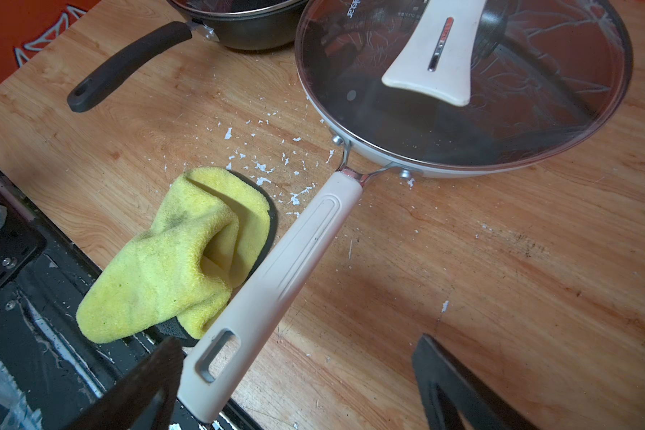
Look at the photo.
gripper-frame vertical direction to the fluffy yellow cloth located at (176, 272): Down.
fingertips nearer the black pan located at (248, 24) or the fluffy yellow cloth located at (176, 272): The fluffy yellow cloth.
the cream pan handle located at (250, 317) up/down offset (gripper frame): Down 30 mm.
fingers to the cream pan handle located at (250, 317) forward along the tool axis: 40 mm.
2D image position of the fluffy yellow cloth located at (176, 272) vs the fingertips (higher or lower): Higher.
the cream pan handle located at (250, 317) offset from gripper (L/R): Left 30 mm.
